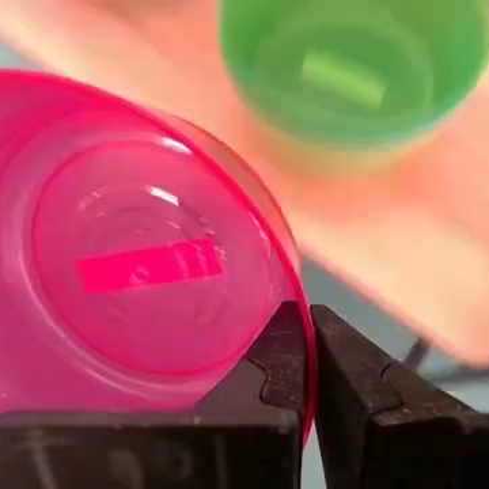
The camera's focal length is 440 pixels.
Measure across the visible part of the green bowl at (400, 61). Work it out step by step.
Real size ~ 10.3 cm
Edges: (230, 71), (482, 71)
Apparent size = 482 - 230 = 252 px
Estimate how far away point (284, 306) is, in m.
0.103
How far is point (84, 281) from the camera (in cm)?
14.2
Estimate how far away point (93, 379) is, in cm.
14.6
